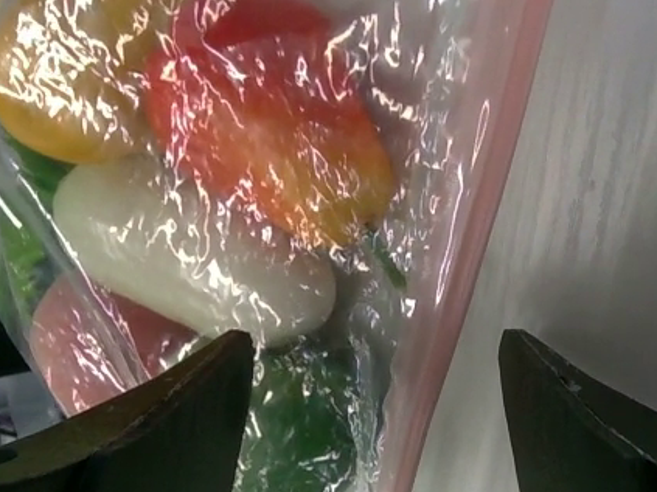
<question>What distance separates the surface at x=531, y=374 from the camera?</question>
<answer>roughly 11.6 cm</answer>
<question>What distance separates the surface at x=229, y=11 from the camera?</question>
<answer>roughly 16.8 cm</answer>
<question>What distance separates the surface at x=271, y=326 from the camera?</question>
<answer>roughly 17.5 cm</answer>
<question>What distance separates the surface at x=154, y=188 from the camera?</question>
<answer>roughly 18.9 cm</answer>
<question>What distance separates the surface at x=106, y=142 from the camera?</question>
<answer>roughly 19.6 cm</answer>
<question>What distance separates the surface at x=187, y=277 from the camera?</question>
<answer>roughly 18.1 cm</answer>
